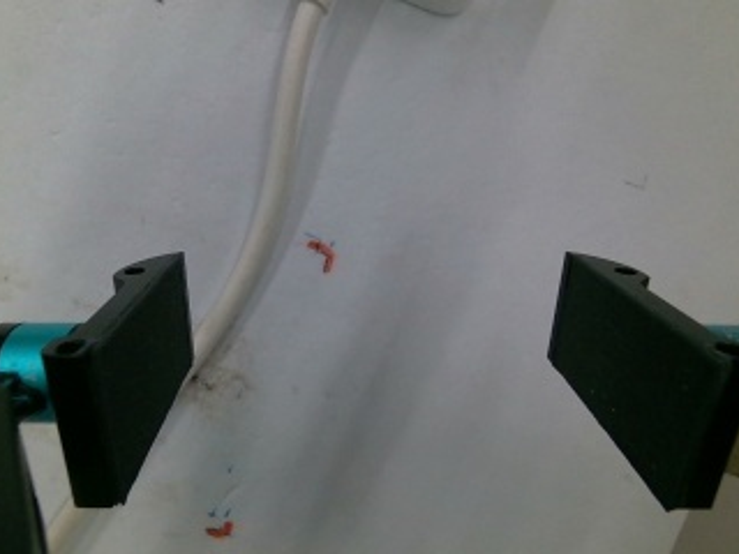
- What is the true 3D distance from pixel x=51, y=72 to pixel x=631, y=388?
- ~6.9 inches.
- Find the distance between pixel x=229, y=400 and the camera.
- ~6.1 inches.
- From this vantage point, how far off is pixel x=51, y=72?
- ~5.8 inches.
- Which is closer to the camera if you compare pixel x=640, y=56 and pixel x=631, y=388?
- Pixel x=631, y=388.
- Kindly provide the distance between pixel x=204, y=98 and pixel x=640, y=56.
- ~5.5 inches.
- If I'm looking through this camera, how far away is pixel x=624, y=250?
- ~6.6 inches.
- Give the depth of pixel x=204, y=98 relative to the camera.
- ~6.0 inches.
